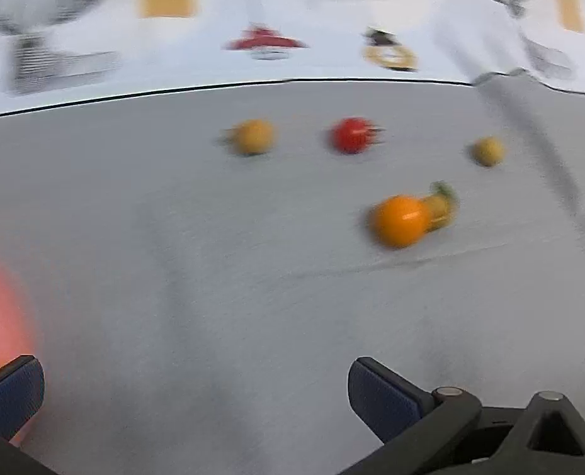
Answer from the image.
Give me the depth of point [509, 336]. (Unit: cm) Approximately 32.1 cm.
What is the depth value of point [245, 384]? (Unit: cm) Approximately 27.8 cm.
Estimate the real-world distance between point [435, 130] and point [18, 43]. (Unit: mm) Approximately 452 mm.
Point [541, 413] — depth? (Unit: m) Approximately 0.086 m.
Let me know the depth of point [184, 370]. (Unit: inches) Approximately 10.9 in.
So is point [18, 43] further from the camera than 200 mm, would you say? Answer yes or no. Yes.
